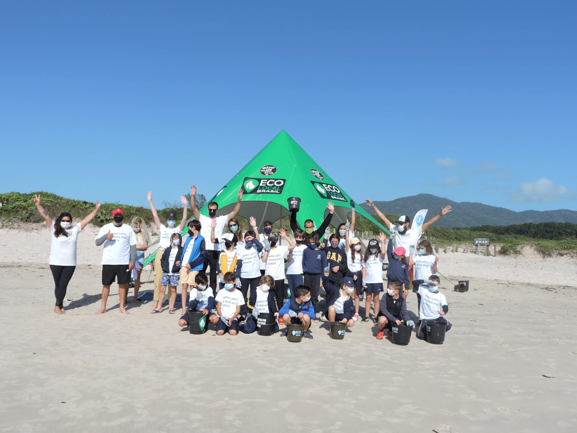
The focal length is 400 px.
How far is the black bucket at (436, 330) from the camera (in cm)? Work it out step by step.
Opposite edges: (435, 320), (435, 344)
Actual size: about 31.6 cm
Apparent size = 344 - 320 = 24 px
Distance from the camera = focal length * actual size / apparent size = 400 * 31.6 / 24 = 526.7 cm
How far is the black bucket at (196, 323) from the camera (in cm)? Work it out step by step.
Opposite edges: (197, 309), (197, 334)
Actual size: about 33.1 cm
Apparent size = 334 - 309 = 25 px
Distance from the camera = focal length * actual size / apparent size = 400 * 33.1 / 25 = 529.6 cm
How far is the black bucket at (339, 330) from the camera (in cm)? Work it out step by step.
Opposite edges: (338, 321), (338, 339)
Actual size: about 24.2 cm
Apparent size = 339 - 321 = 18 px
Distance from the camera = focal length * actual size / apparent size = 400 * 24.2 / 18 = 537.8 cm
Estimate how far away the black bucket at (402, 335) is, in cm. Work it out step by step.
Opposite edges: (402, 323), (402, 345)
Actual size: about 28.5 cm
Apparent size = 345 - 323 = 22 px
Distance from the camera = focal length * actual size / apparent size = 400 * 28.5 / 22 = 518.2 cm
